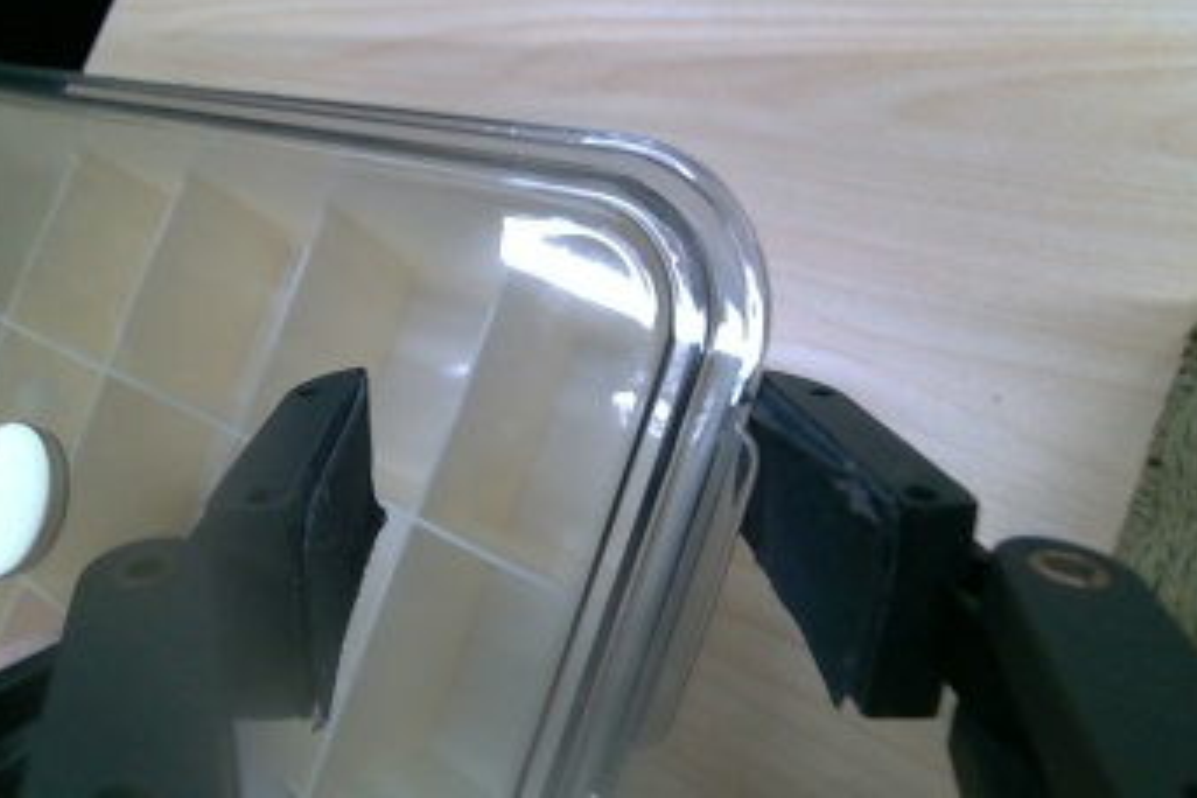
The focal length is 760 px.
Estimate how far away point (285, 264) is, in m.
0.26
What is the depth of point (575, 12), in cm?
23.2
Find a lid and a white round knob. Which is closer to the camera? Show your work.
Lid: at (124, 250), depth ≈ 24.5 cm
White round knob: at (12, 488), depth ≈ 17.3 cm
Depths: 17.3 < 24.5
Closer to the camera: white round knob
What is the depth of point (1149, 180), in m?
0.16
